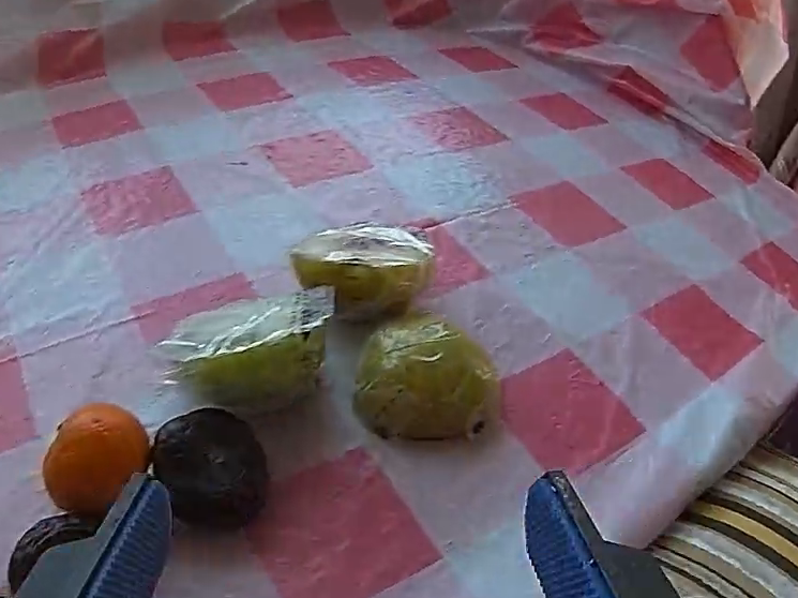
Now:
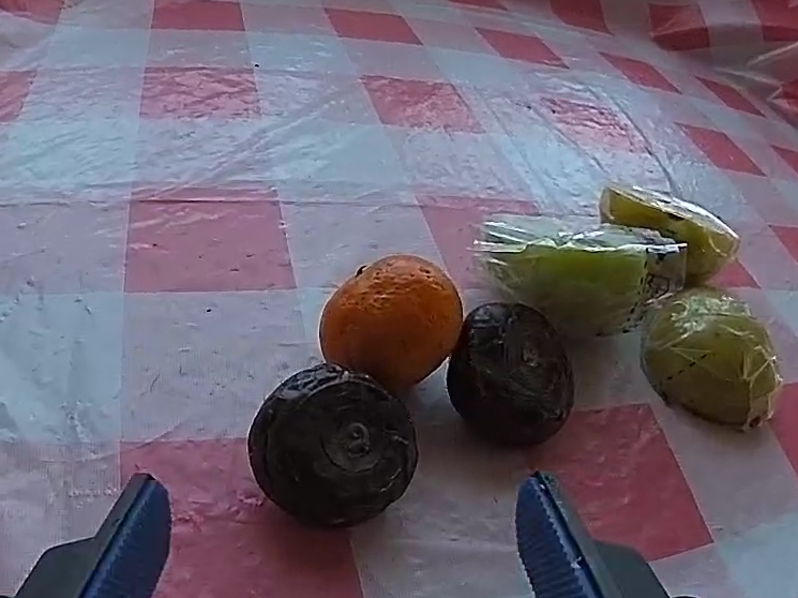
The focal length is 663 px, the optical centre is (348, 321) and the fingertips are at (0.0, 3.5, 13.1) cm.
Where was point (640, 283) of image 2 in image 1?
[299, 360]
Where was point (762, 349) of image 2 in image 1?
[463, 363]
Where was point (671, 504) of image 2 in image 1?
[393, 535]
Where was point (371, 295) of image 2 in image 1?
[61, 455]
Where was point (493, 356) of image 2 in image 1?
[179, 468]
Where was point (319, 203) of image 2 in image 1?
[49, 347]
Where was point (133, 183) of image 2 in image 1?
out of view
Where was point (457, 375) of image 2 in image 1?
[158, 489]
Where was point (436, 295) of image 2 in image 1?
[110, 438]
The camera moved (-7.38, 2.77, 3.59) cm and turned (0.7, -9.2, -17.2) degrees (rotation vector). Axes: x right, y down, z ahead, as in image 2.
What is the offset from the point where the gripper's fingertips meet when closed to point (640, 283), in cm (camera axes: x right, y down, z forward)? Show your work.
In image 1: (299, 360)
Lens distortion: too large to triangulate
Depth ≈ 18.6 cm
Right of the camera ≈ 8.8 cm
Down from the camera ≈ -1.2 cm
Offset = (right, down, depth) - fingertips = (8.8, -1.2, 18.6) - (0.0, 3.5, 13.1) = (8.8, -4.7, 5.5) cm
Between the fingers? no
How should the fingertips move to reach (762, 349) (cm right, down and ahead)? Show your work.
In image 1: (463, 363)
Lens distortion: too large to triangulate
Depth ≈ 20.6 cm
Right of the camera ≈ 15.0 cm
Down from the camera ≈ 1.0 cm
Offset = (right, down, depth) - fingertips = (15.0, 1.0, 20.6) - (0.0, 3.5, 13.1) = (15.0, -2.5, 7.5) cm
Between the fingers? no
